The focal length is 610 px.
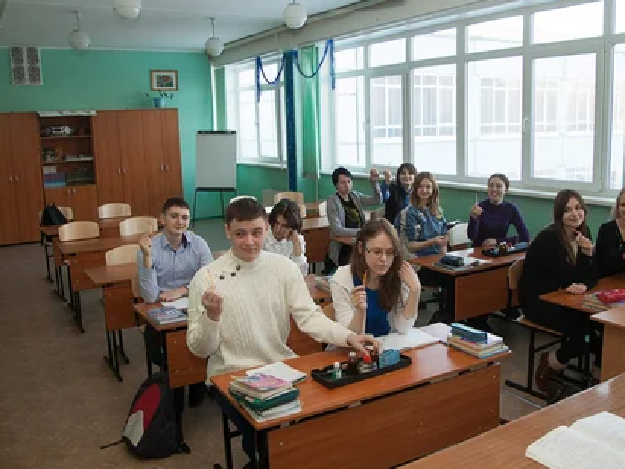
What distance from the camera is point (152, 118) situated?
11.2m

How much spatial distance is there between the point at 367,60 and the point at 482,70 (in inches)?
88.4

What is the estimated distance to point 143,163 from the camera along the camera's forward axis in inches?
440

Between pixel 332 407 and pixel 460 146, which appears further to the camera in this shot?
pixel 460 146

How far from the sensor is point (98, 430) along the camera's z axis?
12.6 ft

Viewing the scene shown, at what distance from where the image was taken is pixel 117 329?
4.63 metres

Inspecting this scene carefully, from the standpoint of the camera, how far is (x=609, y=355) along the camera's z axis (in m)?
3.09

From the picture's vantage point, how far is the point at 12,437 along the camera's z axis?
3.80 m

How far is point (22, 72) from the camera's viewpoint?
35.4 ft

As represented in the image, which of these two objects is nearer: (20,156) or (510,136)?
(510,136)

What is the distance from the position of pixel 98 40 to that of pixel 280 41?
3196mm

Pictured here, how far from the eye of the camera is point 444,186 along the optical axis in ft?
23.8

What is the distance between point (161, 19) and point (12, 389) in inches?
234

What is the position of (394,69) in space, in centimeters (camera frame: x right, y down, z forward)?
(110, -222, 812)

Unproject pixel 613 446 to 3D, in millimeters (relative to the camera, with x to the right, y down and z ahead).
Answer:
(898, 632, 1787)

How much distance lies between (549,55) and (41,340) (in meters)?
5.56

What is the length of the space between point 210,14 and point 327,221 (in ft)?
12.1

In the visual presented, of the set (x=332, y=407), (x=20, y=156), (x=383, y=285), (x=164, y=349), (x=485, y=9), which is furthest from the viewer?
(x=20, y=156)

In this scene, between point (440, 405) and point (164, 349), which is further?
point (164, 349)

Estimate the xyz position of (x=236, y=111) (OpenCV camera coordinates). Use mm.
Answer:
(-1540, -2494, 12476)

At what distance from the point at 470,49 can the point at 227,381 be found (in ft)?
18.5

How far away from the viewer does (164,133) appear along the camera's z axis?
11314 mm

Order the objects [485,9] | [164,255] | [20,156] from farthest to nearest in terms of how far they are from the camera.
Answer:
[20,156], [485,9], [164,255]
